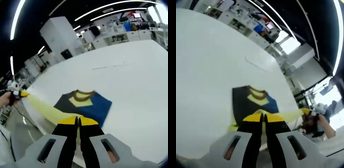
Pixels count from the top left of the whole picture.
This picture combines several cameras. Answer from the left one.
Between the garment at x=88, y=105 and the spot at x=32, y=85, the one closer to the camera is the garment at x=88, y=105.
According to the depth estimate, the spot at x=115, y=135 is 17.6 centimetres from the camera.
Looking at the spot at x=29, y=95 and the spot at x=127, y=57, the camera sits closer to the spot at x=29, y=95.
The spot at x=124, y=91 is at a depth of 29.2 centimetres.
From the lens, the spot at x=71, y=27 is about 275.4 centimetres away.
